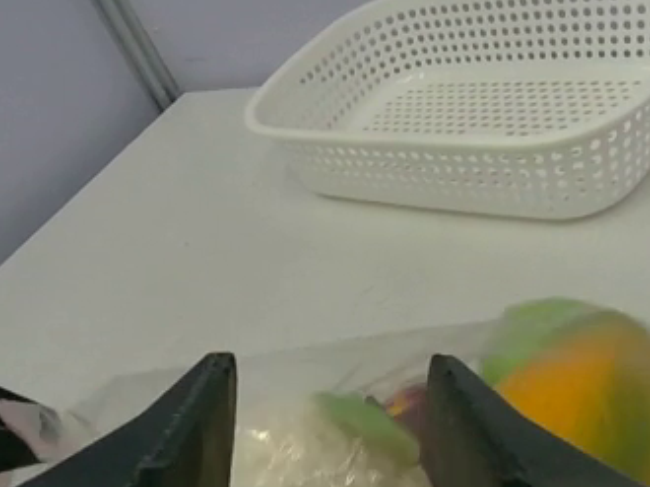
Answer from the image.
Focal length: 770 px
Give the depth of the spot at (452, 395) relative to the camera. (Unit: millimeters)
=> 123
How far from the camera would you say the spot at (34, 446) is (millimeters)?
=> 240
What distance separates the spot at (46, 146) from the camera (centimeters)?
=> 92.1
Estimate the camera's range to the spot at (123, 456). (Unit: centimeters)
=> 9.4
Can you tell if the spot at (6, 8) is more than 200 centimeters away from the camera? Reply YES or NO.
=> NO.
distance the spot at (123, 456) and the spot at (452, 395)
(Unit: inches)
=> 2.1
